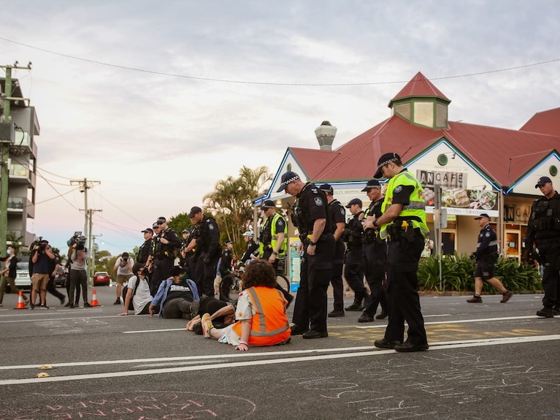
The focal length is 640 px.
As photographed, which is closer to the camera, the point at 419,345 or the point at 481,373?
the point at 481,373

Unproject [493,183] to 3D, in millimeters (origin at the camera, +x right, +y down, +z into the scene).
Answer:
(10444, -1287, 31236)

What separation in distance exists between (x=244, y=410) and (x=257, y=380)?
96cm

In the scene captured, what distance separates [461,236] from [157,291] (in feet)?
74.6

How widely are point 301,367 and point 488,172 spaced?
29.1 m

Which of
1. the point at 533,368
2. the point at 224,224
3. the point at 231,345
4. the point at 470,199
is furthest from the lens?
the point at 224,224

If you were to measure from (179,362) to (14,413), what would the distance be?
210 centimetres

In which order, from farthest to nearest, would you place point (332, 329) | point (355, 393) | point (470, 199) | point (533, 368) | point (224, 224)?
point (224, 224) > point (470, 199) > point (332, 329) > point (533, 368) > point (355, 393)

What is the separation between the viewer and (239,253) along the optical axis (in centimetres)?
4107

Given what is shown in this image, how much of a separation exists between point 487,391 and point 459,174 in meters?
27.7

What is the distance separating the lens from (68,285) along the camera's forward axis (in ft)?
56.2

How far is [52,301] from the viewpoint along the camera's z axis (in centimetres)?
2130

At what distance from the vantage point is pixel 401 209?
6544 mm

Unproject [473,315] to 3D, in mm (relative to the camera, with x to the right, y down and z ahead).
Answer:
(3209, 1756, 10579)

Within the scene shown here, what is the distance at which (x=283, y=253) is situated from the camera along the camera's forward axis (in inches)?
453

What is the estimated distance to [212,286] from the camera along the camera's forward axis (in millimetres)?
12063

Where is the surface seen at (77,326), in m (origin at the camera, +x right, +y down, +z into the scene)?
(-3.21, 1.85, 10.16)

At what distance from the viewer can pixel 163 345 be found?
7341mm

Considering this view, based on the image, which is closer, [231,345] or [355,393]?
[355,393]

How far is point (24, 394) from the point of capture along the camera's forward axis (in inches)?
185

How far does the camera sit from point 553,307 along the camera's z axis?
1050cm

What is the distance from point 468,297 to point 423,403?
46.9 ft

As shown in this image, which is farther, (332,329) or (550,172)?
(550,172)
